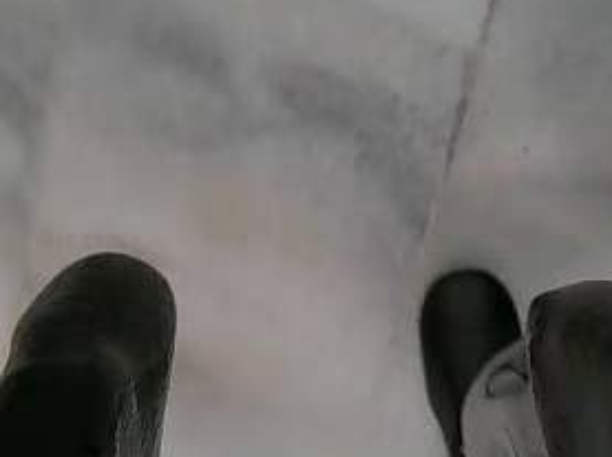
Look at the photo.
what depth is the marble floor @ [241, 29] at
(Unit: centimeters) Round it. Around 62 centimeters.
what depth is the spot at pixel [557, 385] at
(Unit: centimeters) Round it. Around 10 centimeters.
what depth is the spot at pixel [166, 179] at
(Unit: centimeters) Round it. Around 64 centimeters.
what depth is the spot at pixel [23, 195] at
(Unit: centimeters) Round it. Around 65 centimeters.
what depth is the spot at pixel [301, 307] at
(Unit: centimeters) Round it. Around 64 centimeters.
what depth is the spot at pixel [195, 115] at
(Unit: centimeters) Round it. Around 63 centimeters.
